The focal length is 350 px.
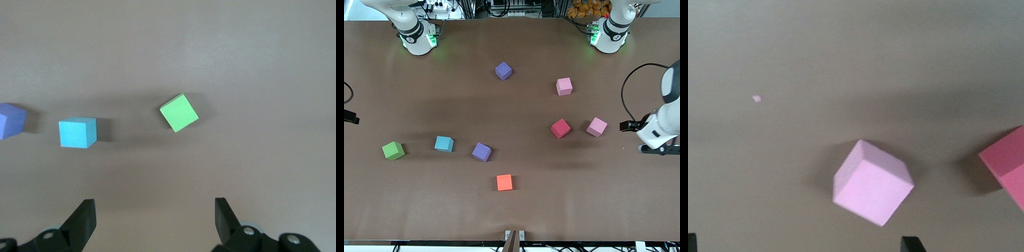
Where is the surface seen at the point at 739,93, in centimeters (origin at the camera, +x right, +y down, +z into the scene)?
(-13.4, -3.8, 38.5)

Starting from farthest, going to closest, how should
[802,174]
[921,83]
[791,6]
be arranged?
[802,174]
[921,83]
[791,6]

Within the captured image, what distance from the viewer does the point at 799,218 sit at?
0.446m

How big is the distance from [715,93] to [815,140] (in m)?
0.129

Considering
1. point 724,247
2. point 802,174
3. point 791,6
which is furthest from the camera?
point 724,247

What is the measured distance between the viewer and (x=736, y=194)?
1.411ft

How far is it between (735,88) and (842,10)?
148 millimetres

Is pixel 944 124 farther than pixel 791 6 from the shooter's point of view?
Yes

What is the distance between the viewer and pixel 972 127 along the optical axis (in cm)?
41.4

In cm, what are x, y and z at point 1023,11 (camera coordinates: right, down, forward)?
(17.2, -11.9, 37.2)

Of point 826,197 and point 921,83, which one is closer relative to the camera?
point 921,83

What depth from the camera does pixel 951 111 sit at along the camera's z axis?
406mm

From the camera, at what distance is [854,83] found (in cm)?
38.9

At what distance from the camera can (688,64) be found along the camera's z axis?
0.371 meters

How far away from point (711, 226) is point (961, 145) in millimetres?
337

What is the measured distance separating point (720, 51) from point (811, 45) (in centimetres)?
10.1

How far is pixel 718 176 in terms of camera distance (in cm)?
42.0

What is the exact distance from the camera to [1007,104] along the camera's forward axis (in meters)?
0.406

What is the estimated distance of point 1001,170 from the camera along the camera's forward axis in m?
0.377

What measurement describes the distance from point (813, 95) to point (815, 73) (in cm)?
2.6

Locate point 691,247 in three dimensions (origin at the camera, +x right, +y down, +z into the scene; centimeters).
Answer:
(-6.9, 5.1, 13.9)

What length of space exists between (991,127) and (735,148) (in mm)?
303
